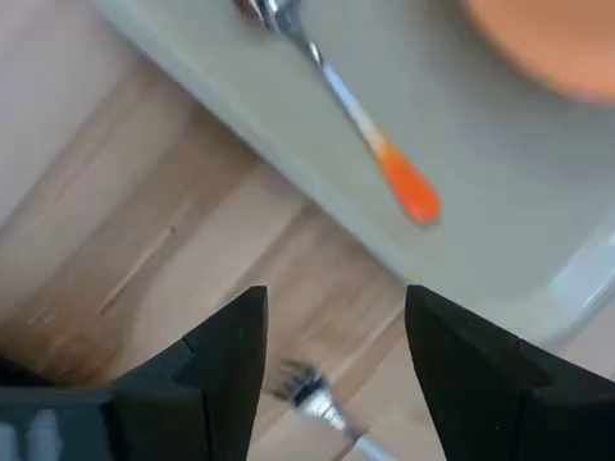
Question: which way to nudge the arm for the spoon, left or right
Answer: Right.

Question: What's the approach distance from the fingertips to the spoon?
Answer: 120 millimeters.

